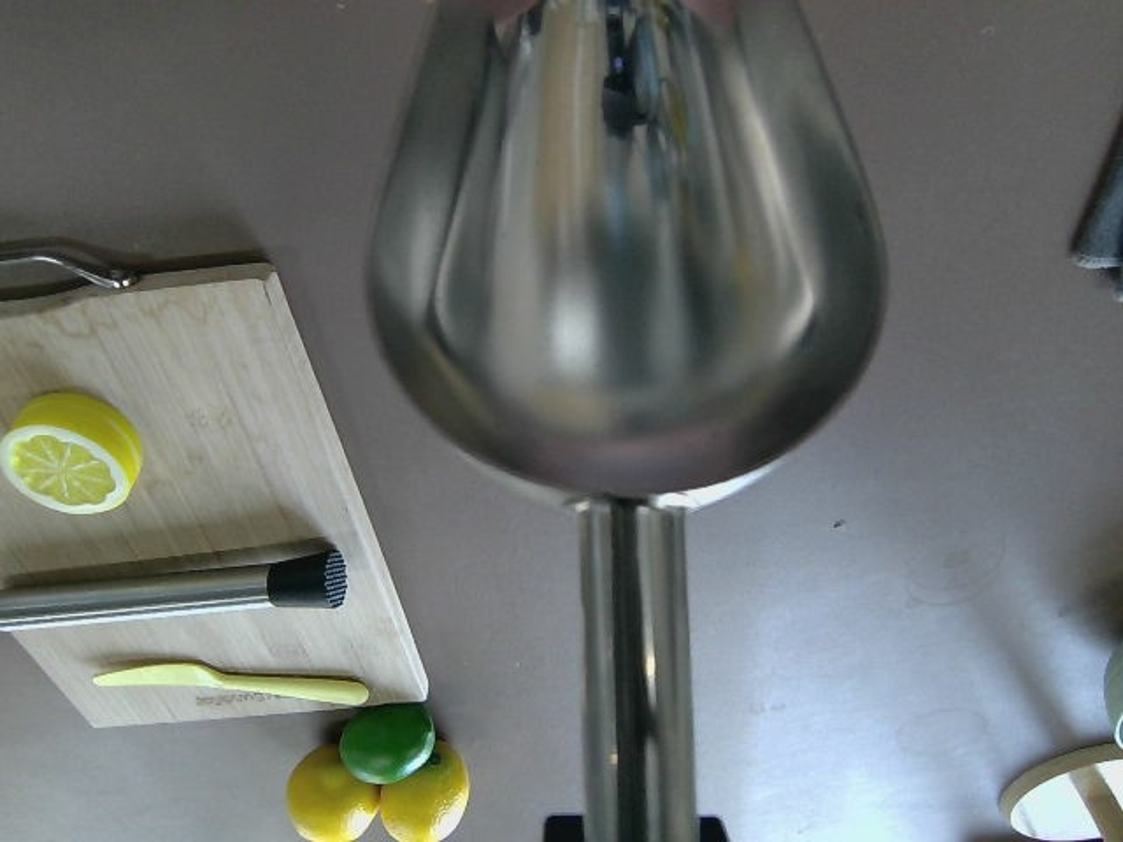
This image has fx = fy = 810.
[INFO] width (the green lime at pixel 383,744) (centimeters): 6.4
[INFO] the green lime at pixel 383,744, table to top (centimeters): 4.9
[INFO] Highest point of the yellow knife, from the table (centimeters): 2.6
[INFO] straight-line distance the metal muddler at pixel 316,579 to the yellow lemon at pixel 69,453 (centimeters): 13.4
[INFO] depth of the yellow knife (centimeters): 52.7
